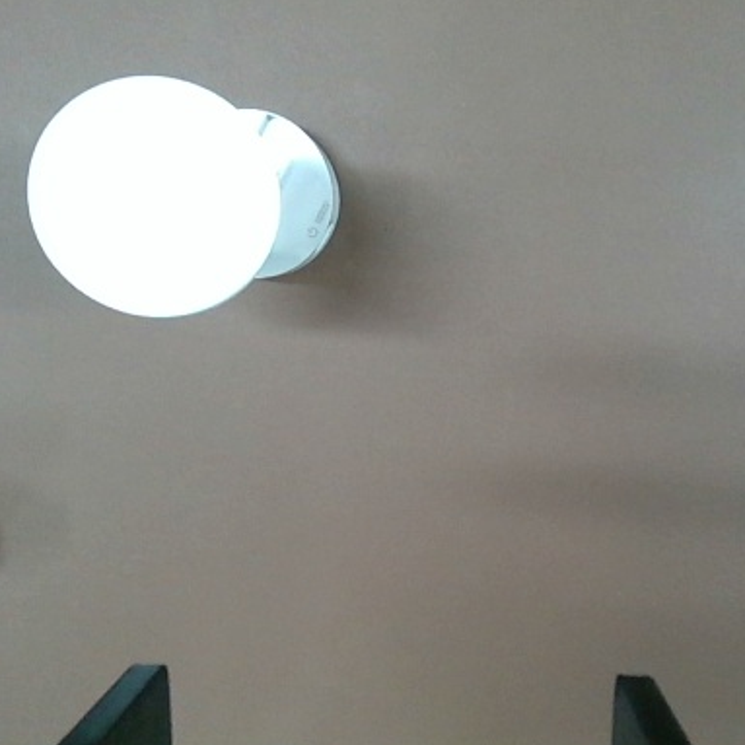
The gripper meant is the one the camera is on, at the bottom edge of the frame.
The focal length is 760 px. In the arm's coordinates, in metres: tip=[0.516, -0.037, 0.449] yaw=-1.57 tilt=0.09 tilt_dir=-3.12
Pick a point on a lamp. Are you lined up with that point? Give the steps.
Lamp: pixel (172, 195)
Spot straight below the gripper: (426, 410)
Offset right in the image ≈ -0.115 m
Offset up in the image ≈ 0.140 m
Image right, in the arm's axes = (cos(yaw), sin(yaw)) = (cos(-1.57), sin(-1.57)) = (0.001, -1.000)
Image up, in the arm's axes = (-sin(yaw), cos(yaw)) = (1.000, 0.001)
Move = offset right * image right + offset up * image up = -0.115 * (0.001, -1.000) + 0.140 * (1.000, 0.001) = (0.140, 0.115) m
Goal = tip + move = (0.516, -0.037) + (0.140, 0.115) = (0.656, 0.078) m
Length of the move = sqrt(0.140^2 + 0.115^2) = 0.181 m
Lined up (within 0.02 m)? 0.181 >= 0.02, so no
